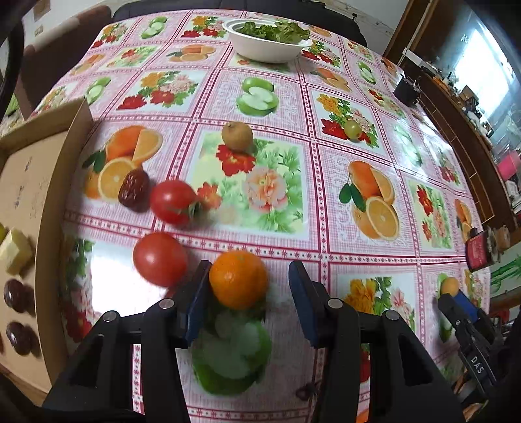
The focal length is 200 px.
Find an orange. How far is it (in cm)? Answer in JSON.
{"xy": [238, 279], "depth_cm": 9.9}
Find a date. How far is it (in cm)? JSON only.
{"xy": [133, 192], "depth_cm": 12.4}
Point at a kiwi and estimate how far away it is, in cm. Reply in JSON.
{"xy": [237, 137], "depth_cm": 15.5}
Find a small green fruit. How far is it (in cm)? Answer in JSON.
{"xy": [353, 129], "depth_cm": 19.5}
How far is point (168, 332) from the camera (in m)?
0.06
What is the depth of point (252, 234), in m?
0.14
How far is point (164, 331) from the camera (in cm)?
6.0
